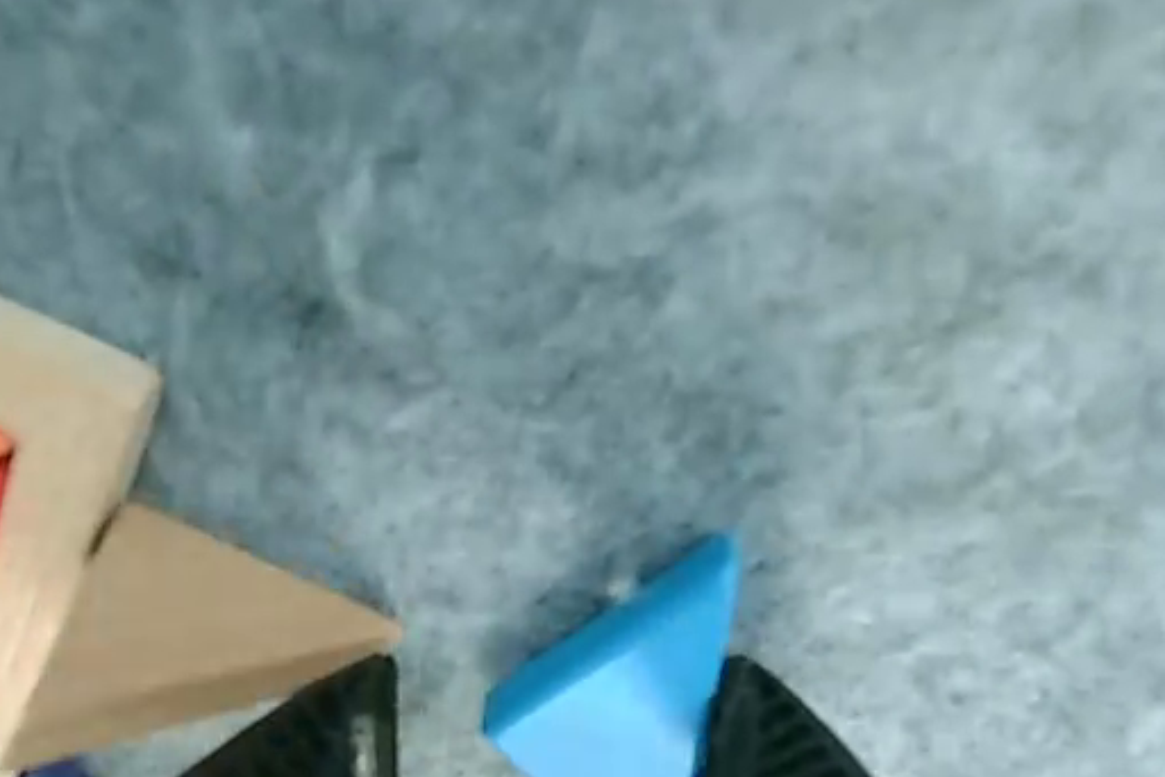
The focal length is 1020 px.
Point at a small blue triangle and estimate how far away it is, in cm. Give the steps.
Location: (621, 689)
Opposite edges: (501, 680), (706, 721)
Size in pixels = sqrt((706 - 501)^2 + (721 - 680)^2) = 209 px
Actual size: about 2.3 cm
Depth = focal length * actual size / size in pixels = 1020 * 2.3 / 209 = 11.2 cm
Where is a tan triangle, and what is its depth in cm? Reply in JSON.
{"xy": [175, 625], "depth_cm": 10.8}
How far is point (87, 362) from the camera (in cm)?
10.0
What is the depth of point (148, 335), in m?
0.10
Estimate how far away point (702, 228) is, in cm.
9.5
